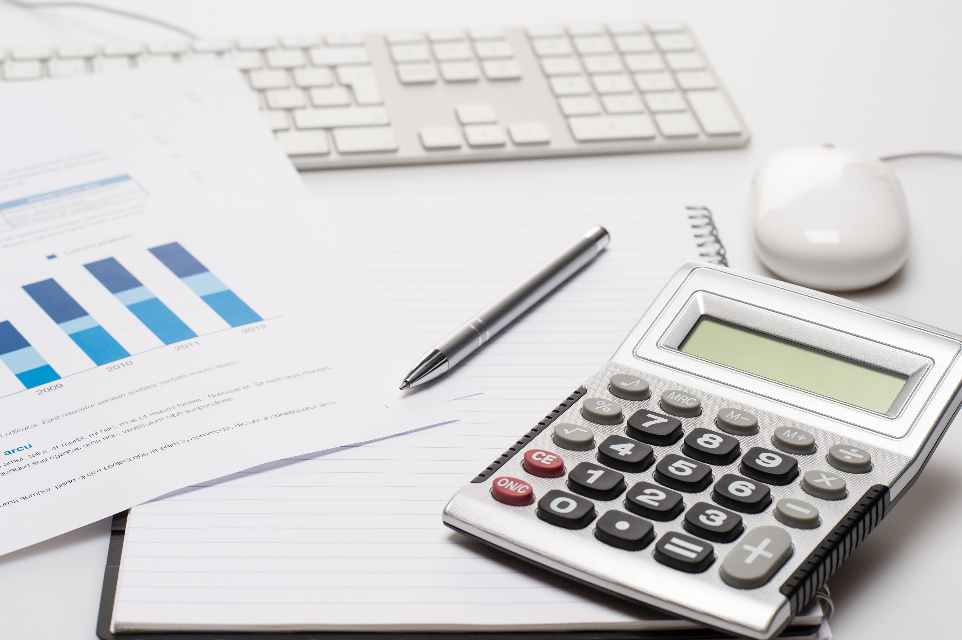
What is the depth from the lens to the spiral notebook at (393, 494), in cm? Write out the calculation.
Edge pixels: (112, 621), (685, 625)
Physical span across the line of sight: about 18.0 cm
Span in pixels = sqrt((685 - 112)^2 + (625 - 621)^2) = 573 px
Focal length: about 2410 px
Distance = focal length * physical span / span in pixels = 2410 * 18.0 / 573 = 75.7 cm
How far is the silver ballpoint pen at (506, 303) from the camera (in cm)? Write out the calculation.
Edge pixels: (401, 388), (607, 231)
Physical span across the line of sight: about 8.8 cm
Span in pixels = sqrt((607 - 401)^2 + (388 - 231)^2) = 259 px
Distance = focal length * physical span / span in pixels = 2410 * 8.8 / 259 = 81.9 cm
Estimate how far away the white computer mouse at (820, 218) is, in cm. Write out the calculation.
Edge pixels: (752, 217), (908, 218)
Physical span across the line of sight: about 5.4 cm
Span in pixels = sqrt((908 - 752)^2 + (218 - 217)^2) = 156 px
Distance = focal length * physical span / span in pixels = 2410 * 5.4 / 156 = 83.4 cm
